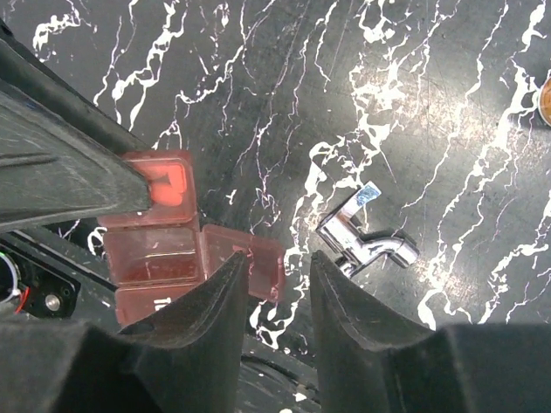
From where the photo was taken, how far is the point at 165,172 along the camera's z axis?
148 millimetres

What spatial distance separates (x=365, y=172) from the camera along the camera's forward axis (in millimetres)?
341

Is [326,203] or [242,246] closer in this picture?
[242,246]

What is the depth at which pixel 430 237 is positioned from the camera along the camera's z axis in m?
0.34

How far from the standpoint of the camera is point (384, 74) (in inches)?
12.71

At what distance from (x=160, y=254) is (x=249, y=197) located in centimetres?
21.5

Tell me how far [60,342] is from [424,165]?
0.33 meters

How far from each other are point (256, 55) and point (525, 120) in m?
0.23

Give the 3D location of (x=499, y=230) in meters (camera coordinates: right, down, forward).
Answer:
(0.193, 0.021, 0.321)

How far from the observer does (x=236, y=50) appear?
352 mm

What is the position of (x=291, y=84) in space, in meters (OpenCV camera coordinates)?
(0.014, -0.111, 0.344)

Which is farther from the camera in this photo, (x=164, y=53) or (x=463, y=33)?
(x=164, y=53)

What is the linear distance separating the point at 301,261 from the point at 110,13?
0.31 m

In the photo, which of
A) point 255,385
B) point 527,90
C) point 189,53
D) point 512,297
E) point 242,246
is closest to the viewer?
point 242,246

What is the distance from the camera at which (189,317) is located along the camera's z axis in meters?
0.08

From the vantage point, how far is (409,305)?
0.35 metres

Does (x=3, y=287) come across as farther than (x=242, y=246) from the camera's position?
Yes

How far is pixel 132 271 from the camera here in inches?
6.43

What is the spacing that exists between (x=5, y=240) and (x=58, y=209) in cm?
41.7

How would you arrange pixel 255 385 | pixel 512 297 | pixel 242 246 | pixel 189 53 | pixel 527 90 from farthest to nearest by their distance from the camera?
pixel 255 385, pixel 189 53, pixel 512 297, pixel 527 90, pixel 242 246

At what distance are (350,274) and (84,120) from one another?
0.839ft

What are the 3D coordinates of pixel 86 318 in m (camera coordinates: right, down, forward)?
(-0.228, 0.135, 0.458)

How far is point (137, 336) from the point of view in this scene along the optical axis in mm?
67
